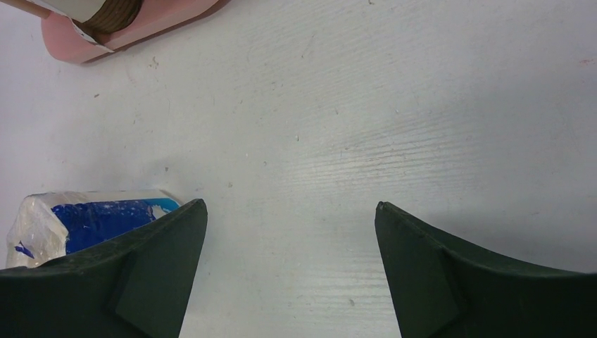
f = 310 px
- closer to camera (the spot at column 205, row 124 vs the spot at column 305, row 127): The spot at column 305, row 127
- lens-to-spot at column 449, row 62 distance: 19.8 centimetres
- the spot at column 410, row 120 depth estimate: 20.8 centimetres
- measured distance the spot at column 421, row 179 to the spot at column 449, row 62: 7.8 centimetres
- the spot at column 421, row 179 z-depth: 20.3 centimetres
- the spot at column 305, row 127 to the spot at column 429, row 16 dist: 11.7 centimetres
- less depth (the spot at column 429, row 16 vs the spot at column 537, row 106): The spot at column 537, row 106
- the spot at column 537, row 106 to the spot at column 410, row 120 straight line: 7.0 centimetres
